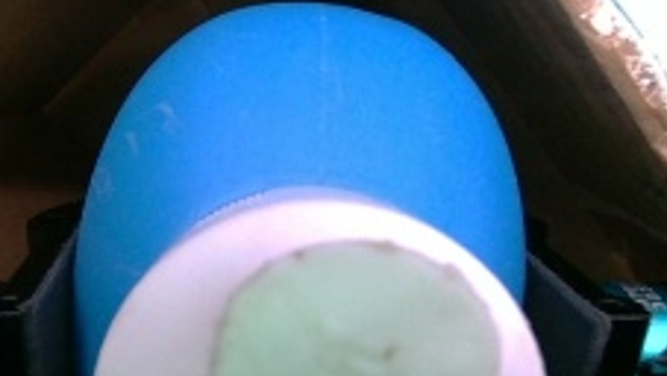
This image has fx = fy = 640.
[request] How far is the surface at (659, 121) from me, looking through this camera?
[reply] 7 centimeters.
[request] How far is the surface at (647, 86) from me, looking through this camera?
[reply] 7 centimeters.
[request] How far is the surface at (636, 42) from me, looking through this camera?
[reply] 7 centimeters.
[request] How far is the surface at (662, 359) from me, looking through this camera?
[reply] 8 centimeters.
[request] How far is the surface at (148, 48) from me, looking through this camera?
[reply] 22 centimeters.
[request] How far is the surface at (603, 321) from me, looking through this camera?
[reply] 8 centimeters.
